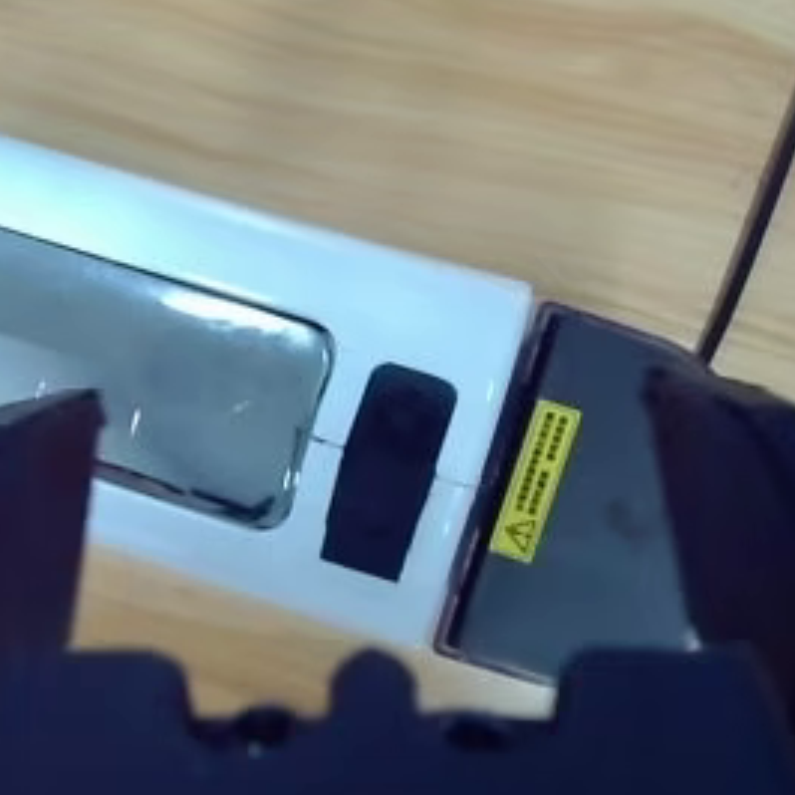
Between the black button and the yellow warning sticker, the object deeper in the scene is the yellow warning sticker.
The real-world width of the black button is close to 21 millimetres.
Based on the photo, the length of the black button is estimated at 48 millimetres.
